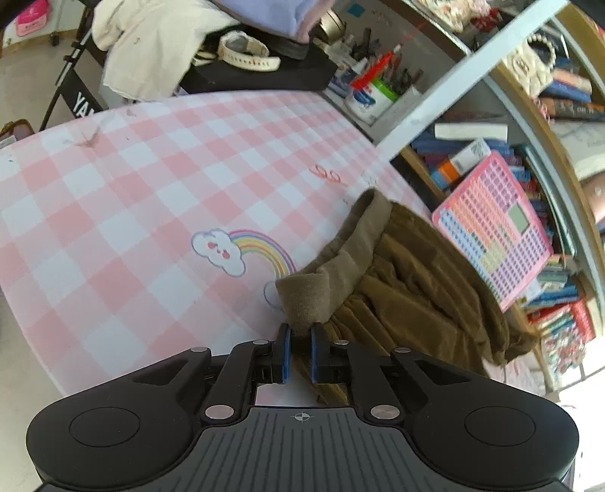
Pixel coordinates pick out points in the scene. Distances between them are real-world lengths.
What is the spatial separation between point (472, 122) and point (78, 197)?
588mm

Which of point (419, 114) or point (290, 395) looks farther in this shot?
point (419, 114)

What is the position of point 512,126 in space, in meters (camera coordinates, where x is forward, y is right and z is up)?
(0.487, 0.507, 0.326)

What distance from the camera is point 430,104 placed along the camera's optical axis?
43.4 cm

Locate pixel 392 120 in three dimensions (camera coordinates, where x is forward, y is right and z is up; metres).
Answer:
(0.541, 0.195, 0.307)

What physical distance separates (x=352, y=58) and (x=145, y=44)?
0.51 m

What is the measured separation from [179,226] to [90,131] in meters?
0.12

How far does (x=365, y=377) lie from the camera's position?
3.00 inches

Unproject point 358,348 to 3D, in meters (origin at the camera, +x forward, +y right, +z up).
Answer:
(0.097, 0.020, -0.031)

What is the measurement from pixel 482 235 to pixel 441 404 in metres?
0.56

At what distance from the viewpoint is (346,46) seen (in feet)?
1.89

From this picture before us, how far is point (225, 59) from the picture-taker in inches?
12.26

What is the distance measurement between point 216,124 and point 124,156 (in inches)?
4.55

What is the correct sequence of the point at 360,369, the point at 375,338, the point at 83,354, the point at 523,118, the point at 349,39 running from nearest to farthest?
the point at 360,369
the point at 83,354
the point at 375,338
the point at 523,118
the point at 349,39

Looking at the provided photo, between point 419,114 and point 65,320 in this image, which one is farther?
point 419,114

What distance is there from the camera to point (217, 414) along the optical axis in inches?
2.28

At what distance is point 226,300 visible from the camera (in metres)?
0.17

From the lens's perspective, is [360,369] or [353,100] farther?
[353,100]

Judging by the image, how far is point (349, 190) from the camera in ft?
1.16

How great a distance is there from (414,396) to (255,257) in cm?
16.0

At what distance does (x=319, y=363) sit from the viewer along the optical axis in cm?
9.5

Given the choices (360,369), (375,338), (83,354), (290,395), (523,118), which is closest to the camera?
(360,369)

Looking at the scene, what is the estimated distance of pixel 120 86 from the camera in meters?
0.29
